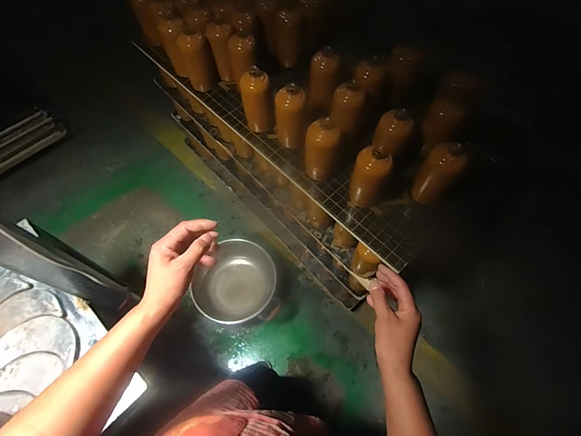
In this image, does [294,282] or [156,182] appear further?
[156,182]

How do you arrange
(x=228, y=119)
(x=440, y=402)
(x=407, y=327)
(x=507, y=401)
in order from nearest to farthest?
(x=407, y=327) → (x=228, y=119) → (x=507, y=401) → (x=440, y=402)

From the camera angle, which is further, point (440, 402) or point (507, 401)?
point (440, 402)

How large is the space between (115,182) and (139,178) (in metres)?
0.12

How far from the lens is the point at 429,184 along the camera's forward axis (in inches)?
30.35

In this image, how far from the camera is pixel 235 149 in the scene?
1.16 meters

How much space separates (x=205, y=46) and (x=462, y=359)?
1.46 metres

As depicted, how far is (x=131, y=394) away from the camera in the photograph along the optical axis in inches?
24.92

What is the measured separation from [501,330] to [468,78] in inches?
34.44

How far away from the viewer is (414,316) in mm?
431

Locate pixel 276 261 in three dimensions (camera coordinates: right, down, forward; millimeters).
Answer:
(-66, 195, 1463)

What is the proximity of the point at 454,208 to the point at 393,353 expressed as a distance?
1094 millimetres

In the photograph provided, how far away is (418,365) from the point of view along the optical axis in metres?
1.34

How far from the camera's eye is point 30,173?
1.69m

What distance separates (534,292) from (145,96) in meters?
2.11

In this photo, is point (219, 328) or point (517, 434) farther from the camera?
point (219, 328)

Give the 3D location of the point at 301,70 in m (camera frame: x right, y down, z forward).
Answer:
(0.039, -0.508, 1.099)

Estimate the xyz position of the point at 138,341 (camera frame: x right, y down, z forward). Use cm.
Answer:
(-18.4, 15.0, 39.6)

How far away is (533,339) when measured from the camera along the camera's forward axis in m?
1.01

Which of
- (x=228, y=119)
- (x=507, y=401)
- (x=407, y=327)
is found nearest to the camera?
(x=407, y=327)

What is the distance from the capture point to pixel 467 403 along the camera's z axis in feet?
4.03

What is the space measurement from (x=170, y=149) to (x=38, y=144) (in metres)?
0.64

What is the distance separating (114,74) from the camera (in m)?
1.86
